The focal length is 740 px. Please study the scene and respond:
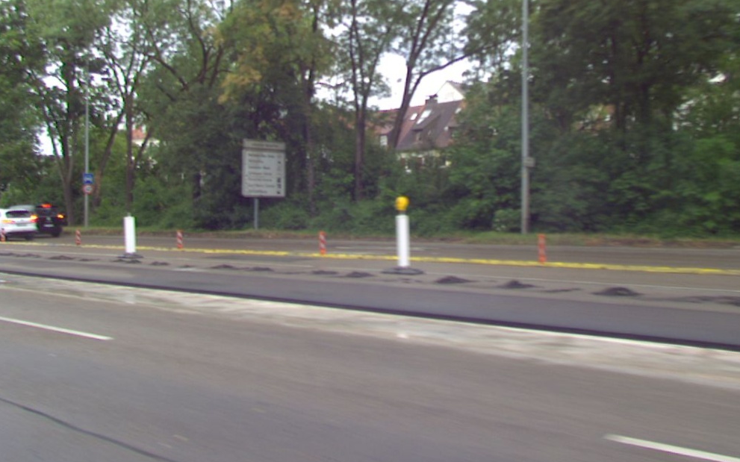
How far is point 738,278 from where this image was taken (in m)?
14.6

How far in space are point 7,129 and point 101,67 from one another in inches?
626

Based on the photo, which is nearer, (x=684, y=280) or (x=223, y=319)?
(x=223, y=319)

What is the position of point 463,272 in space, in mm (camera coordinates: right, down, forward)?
(2130, 924, 17230)

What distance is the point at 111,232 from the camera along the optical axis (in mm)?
43599

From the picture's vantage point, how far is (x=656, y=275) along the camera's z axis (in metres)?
15.5

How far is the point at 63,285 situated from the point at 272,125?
84.4ft

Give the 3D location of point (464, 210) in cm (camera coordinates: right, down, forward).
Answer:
(357, -74, 2848)

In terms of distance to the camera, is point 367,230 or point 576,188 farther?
point 367,230

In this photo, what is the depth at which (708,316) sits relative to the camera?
988 cm

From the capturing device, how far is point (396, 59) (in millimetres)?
33863

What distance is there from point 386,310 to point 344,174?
929 inches

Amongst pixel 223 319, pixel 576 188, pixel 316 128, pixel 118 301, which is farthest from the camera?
pixel 316 128

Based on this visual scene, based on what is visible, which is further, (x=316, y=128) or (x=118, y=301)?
(x=316, y=128)

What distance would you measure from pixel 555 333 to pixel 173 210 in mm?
37680

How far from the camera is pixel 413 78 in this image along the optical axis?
32.2 m

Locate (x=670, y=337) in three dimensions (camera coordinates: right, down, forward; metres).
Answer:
(3.39, 1.17, 8.60)

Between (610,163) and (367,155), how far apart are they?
13.1 metres

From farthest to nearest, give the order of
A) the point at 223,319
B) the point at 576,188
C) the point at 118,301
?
the point at 576,188 > the point at 118,301 > the point at 223,319

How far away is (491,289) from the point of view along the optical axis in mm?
13343

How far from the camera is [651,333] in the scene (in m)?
8.87

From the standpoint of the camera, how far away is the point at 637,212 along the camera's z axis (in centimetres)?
2479

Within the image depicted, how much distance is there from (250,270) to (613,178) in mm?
13578
